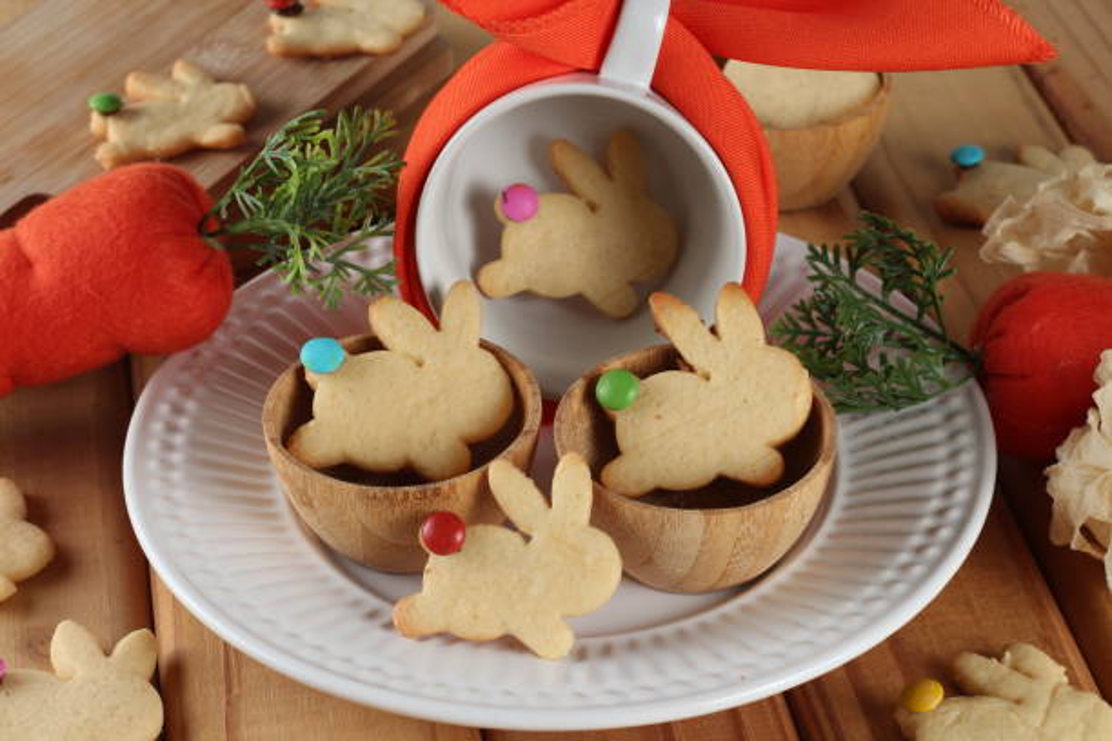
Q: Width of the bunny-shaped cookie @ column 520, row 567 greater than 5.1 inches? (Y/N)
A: N
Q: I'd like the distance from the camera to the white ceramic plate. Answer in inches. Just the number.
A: 23.8
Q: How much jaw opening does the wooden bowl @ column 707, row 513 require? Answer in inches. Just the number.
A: 2.9
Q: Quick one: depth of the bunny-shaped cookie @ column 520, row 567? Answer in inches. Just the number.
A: 23.3
